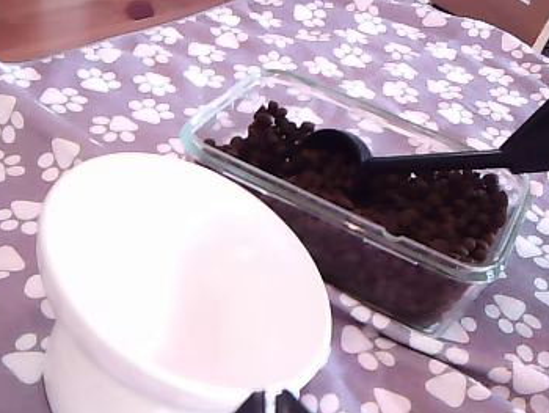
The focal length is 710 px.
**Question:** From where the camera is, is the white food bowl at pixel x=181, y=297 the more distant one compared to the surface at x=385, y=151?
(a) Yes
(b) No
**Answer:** (b) No

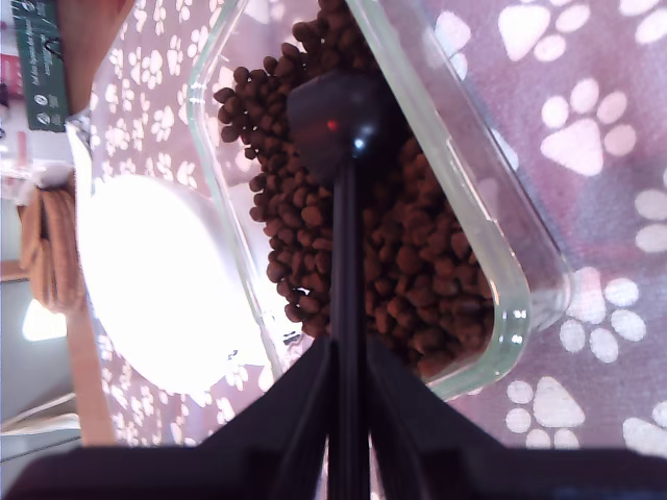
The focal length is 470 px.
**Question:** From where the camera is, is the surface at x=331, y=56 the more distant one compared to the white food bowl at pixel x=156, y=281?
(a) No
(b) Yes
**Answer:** (a) No

